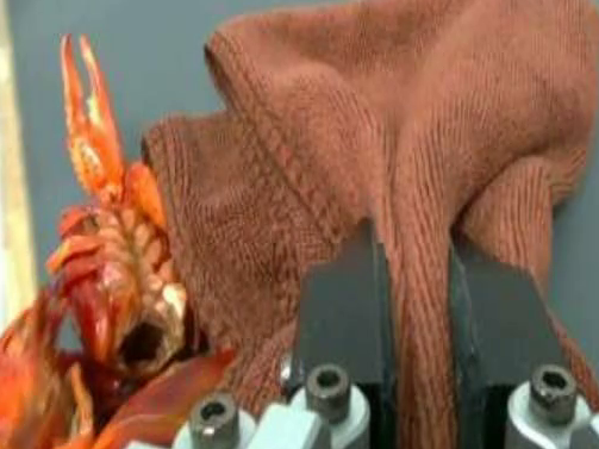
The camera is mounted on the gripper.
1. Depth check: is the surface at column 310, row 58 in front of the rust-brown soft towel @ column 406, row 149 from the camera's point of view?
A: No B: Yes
A
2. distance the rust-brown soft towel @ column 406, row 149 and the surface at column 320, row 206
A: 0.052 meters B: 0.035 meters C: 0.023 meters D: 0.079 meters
C
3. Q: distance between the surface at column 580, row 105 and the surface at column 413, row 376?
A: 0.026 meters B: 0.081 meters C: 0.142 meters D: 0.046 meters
B
